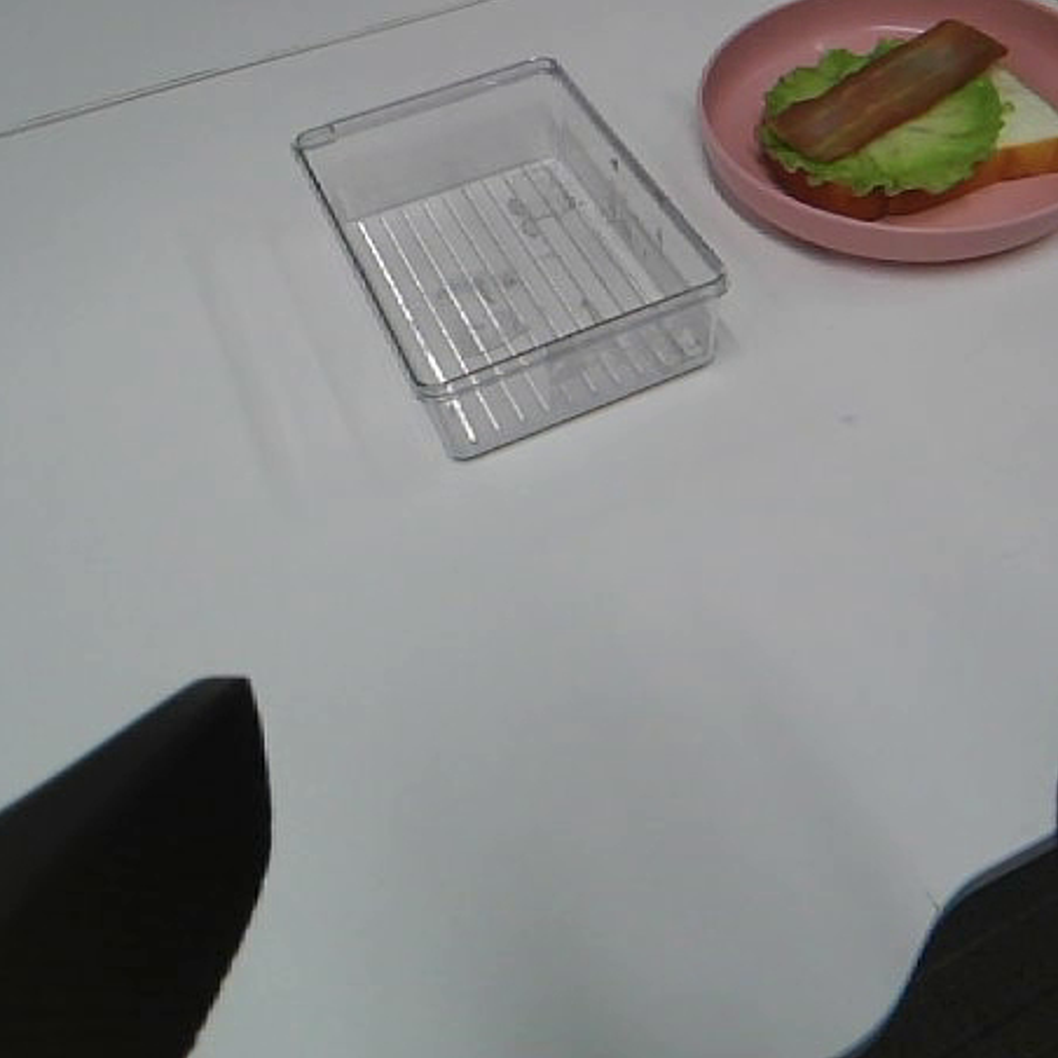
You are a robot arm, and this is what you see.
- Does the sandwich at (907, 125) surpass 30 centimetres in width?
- no
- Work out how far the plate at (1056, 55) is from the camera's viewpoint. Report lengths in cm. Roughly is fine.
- 60 centimetres, roughly.
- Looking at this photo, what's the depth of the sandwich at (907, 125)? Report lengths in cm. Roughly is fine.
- Looks like 55 centimetres.
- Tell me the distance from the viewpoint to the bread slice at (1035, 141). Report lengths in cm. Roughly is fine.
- Close to 55 centimetres.
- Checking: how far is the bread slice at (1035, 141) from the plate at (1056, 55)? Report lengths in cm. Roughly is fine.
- About 8 centimetres.
